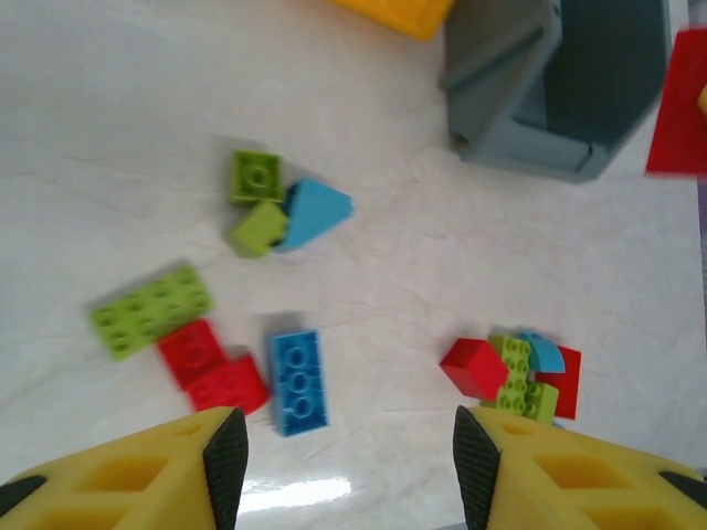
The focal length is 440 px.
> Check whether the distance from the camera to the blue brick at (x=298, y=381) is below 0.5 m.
yes
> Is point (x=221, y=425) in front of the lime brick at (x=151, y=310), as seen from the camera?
yes
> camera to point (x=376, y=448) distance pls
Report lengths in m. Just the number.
0.323
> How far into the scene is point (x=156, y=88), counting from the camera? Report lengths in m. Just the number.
0.273
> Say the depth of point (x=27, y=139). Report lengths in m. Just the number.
0.239
